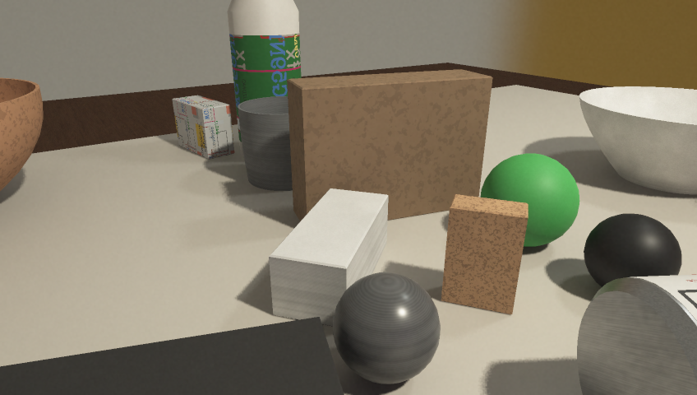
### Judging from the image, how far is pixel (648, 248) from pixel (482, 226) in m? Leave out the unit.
0.080

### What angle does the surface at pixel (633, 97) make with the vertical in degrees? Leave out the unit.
22

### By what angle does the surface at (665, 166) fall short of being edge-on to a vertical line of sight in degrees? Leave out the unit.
37

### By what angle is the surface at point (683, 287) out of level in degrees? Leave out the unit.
8

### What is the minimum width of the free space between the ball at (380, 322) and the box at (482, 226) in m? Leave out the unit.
0.035

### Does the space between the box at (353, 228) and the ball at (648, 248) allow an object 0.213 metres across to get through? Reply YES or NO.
NO

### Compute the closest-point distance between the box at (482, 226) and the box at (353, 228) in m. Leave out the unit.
0.040

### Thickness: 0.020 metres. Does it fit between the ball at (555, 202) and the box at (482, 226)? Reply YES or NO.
YES

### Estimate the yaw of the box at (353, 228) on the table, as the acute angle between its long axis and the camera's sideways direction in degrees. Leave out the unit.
73

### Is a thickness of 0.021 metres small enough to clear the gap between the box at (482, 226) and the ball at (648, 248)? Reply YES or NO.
YES

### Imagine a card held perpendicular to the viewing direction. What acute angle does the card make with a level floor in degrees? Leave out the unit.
67

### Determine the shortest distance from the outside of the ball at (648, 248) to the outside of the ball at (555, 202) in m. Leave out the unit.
0.016

